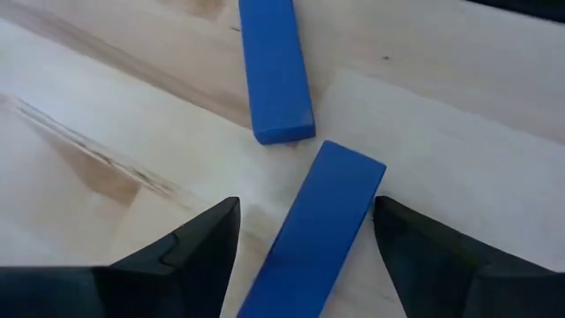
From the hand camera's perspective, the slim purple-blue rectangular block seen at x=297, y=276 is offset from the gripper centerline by 0.3 inches down.
